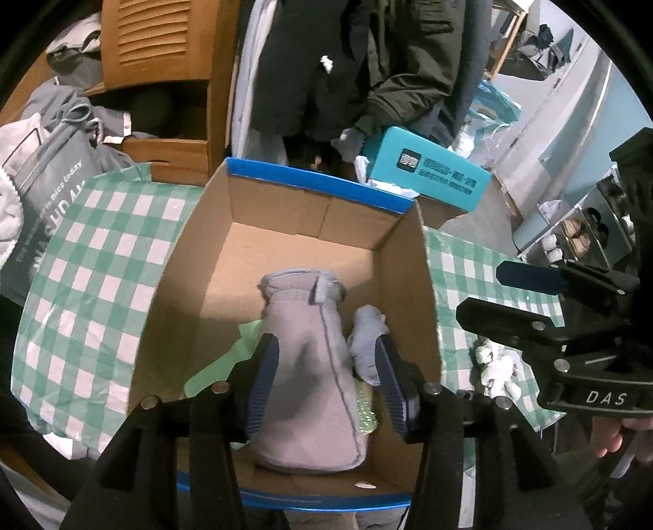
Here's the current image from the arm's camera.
depth of the spot at (225, 271)
I need it in centimetres.
That's 29.4 centimeters.

Along the viewing direction, how far away is the spot at (225, 203) in centimetres?
It's roughly 27.8 centimeters from the lens.

Straight-line distance, the spot at (225, 271) to the spot at (331, 455) in centimetres?
Estimated: 24.0 centimeters.

the spot at (325, 381) further than 9.7 centimeters from cam
yes

The spot at (133, 177) is how far from the camera in centimetres?
The camera is 36.3 centimeters from the spot at (133, 177).

Quick one: depth of the spot at (354, 429) in centimetres?
Around 20.0 centimeters.

In three-dimensional space, how far apart are the spot at (133, 177) and the spot at (354, 429) in centimetres?
The distance is about 55.7 centimeters.

